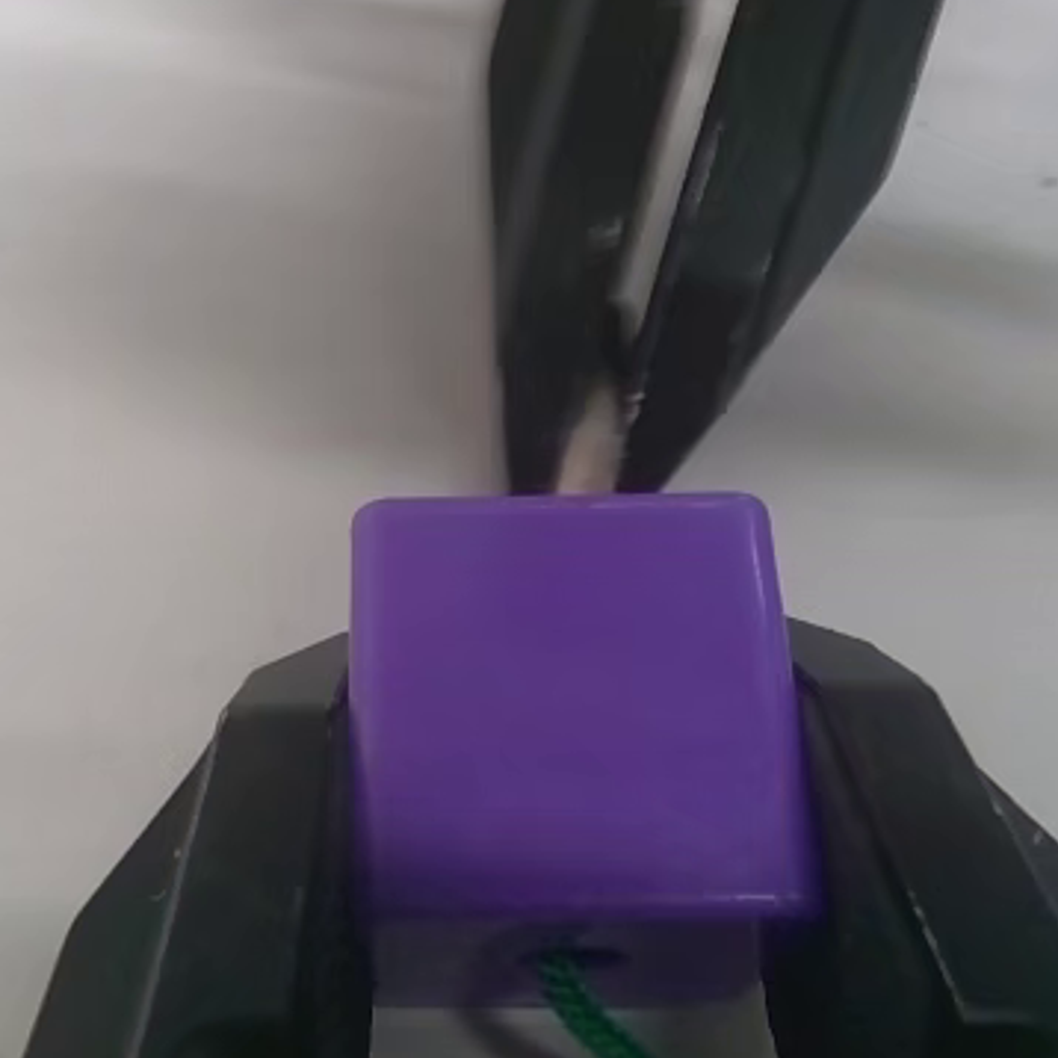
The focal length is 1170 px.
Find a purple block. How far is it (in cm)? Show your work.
Pixel: (577, 737)
Endpoints: (353, 714), (796, 705)
Size in pixels = sqrt((796 - 353)^2 + (714 - 705)^2) = 443 px
Physical size ≈ 2.9 cm
Distance = focal length * physical size / size in pixels = 1170 * 2.9 / 443 = 7.7 cm
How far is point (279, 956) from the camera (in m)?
0.060
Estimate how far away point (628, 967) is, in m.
0.078
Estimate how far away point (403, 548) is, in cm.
8.2
